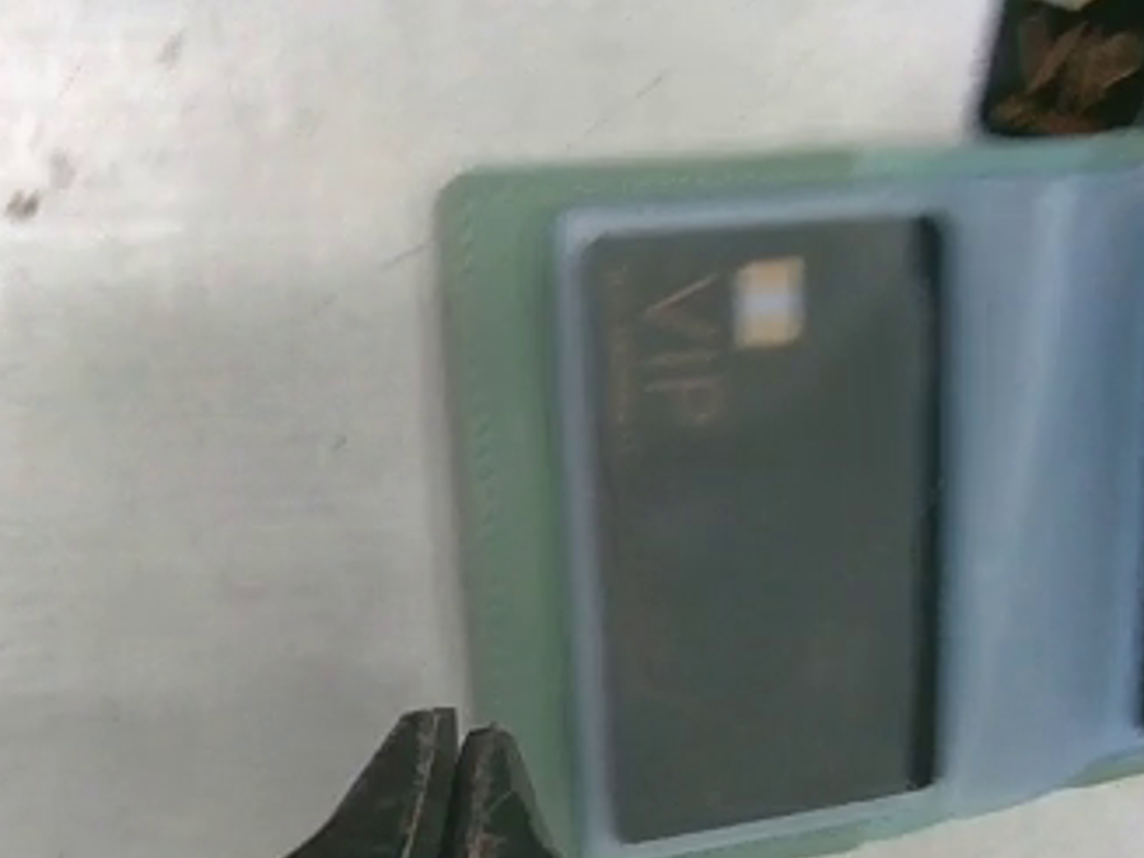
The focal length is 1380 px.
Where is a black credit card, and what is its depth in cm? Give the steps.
Pixel: (764, 355)
Endpoints: (752, 224), (791, 815)
Apparent span = sqrt((791 - 752)^2 + (815 - 224)^2) = 592 px
Actual span ≈ 8.5 cm
Distance from the camera = focal length * actual span / apparent span = 1380 * 8.5 / 592 = 19.8 cm
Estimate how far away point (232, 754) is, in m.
0.188
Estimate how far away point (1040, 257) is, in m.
0.197
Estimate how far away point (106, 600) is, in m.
0.179
